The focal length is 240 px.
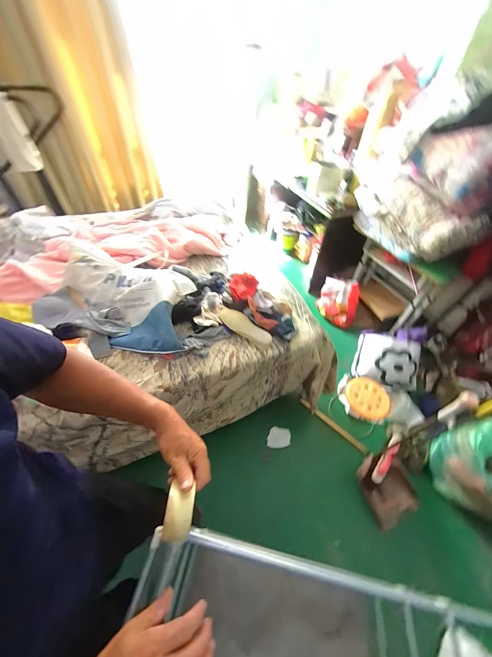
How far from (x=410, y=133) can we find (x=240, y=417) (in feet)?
5.668

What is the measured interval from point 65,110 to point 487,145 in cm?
280.2

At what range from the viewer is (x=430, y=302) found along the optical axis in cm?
164.6

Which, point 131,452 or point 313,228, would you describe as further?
point 313,228

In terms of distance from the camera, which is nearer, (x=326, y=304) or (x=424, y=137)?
(x=424, y=137)

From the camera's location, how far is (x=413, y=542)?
1.558 metres

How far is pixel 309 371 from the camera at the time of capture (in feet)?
3.811

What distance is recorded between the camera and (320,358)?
3.655ft

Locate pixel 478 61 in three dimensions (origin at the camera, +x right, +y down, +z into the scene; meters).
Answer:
(1.137, -1.304, 1.166)

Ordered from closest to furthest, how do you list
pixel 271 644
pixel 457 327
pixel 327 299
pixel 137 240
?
pixel 271 644
pixel 137 240
pixel 457 327
pixel 327 299

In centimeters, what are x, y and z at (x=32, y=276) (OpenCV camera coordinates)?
(-99.3, -24.3, 110.8)

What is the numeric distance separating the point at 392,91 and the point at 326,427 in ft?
6.815

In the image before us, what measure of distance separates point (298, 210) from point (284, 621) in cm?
286.0

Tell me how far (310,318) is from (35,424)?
111.3cm

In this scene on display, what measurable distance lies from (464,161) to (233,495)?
2.065 metres

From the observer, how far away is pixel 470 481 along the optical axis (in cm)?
110.3

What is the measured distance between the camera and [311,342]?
1.024 metres

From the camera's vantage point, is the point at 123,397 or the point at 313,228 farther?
the point at 313,228

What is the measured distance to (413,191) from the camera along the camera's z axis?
49.89 inches

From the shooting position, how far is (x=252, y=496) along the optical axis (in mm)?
1455

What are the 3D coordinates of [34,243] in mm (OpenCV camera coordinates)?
(-1204, -482, 1360)

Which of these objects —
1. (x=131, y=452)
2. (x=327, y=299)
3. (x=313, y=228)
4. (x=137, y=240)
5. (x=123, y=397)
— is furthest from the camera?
(x=313, y=228)

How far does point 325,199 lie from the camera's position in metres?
1.853
